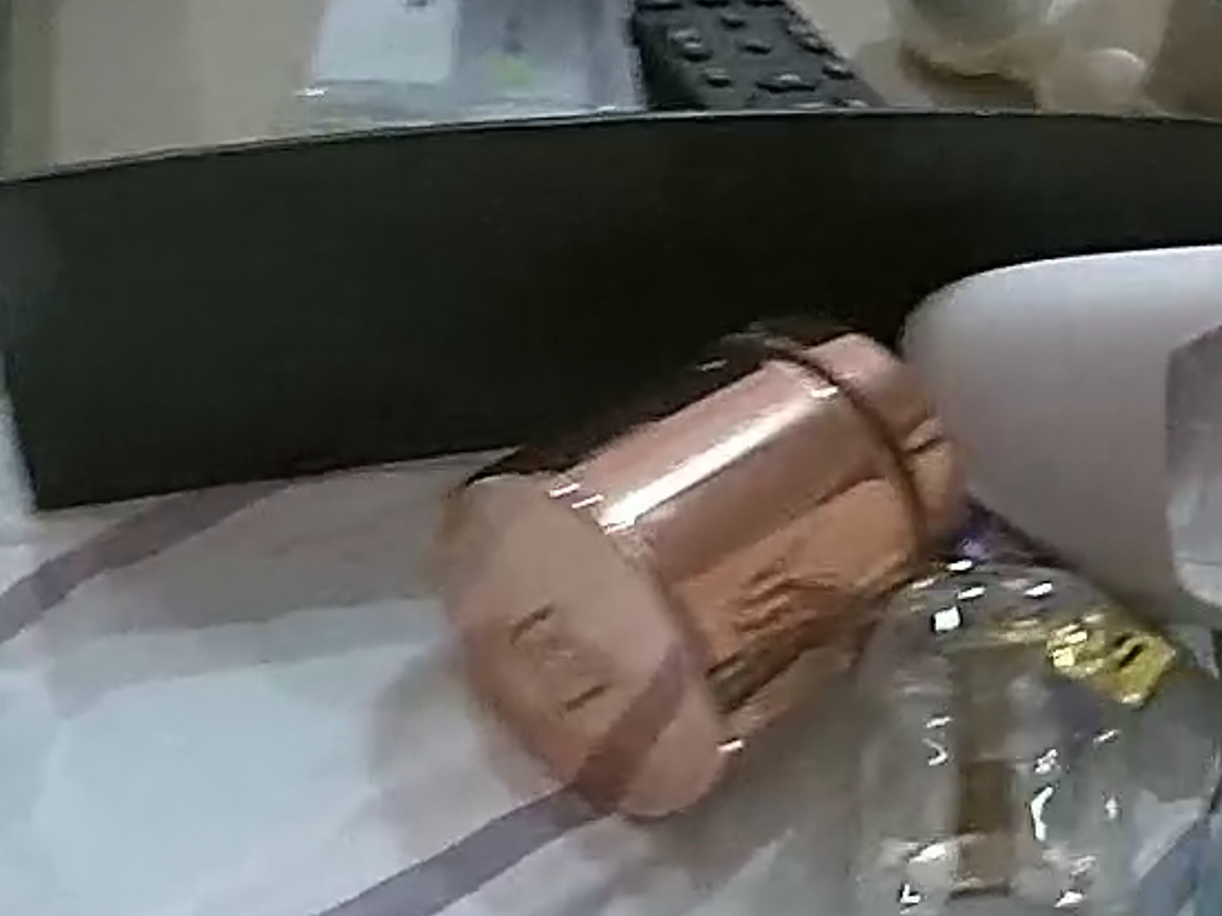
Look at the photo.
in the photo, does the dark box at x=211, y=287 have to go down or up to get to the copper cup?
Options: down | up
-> down
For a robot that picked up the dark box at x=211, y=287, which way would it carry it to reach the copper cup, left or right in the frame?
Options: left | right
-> right
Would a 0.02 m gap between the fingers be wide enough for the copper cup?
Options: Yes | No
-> No
